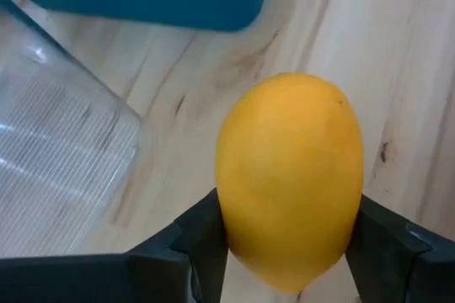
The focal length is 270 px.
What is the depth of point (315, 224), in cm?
7.7
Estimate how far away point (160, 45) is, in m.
0.175
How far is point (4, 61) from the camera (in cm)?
19.0
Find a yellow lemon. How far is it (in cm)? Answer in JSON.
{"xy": [291, 176], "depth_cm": 7.4}
